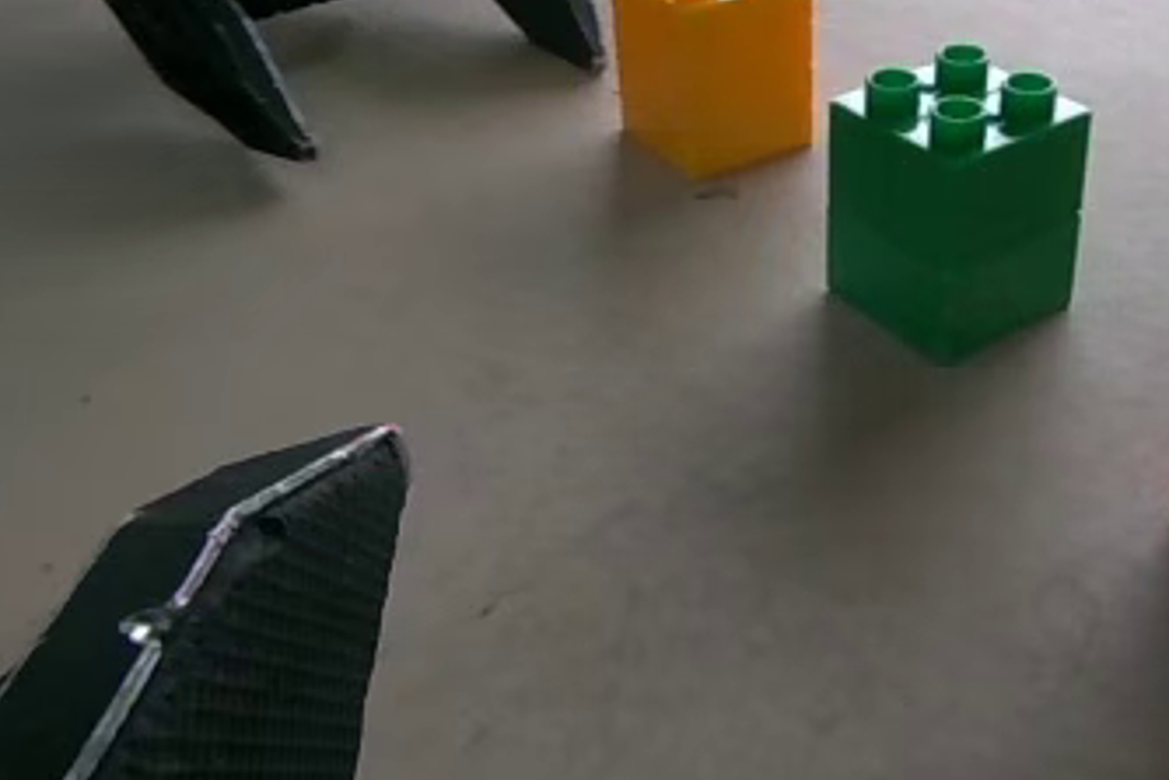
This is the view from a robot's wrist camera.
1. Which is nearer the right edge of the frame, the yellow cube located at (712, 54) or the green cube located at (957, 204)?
the green cube
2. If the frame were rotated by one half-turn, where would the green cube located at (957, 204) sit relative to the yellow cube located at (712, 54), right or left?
left
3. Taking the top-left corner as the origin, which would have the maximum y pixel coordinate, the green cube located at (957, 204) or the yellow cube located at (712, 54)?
the green cube
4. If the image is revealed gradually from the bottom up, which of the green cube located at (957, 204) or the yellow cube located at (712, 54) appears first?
the green cube
